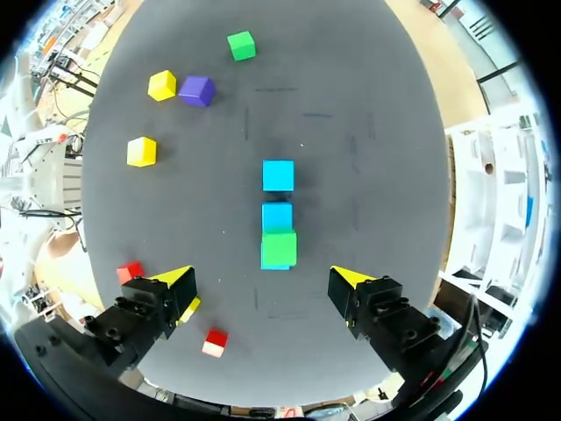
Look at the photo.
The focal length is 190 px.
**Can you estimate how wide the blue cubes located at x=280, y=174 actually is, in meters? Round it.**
~0.03 m

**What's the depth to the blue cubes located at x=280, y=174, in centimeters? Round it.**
~18 cm

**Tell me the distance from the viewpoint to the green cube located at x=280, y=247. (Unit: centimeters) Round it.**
~15 cm

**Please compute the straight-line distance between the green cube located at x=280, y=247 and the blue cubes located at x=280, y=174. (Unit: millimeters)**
~72 mm

